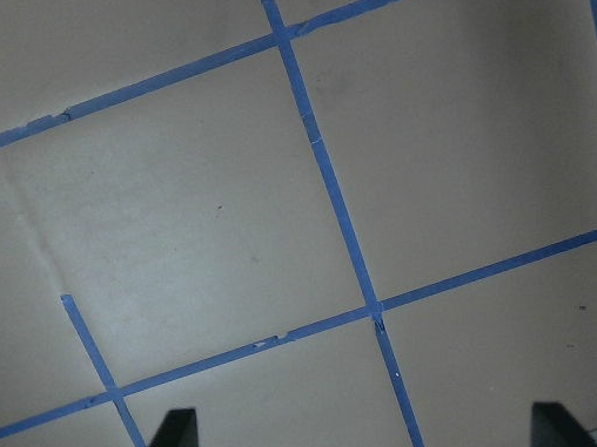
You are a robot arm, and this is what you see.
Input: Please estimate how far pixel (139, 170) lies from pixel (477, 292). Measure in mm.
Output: Roughly 307 millimetres.
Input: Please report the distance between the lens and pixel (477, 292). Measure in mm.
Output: Roughly 477 millimetres.
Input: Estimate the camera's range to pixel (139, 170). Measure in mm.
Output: Roughly 451 millimetres.
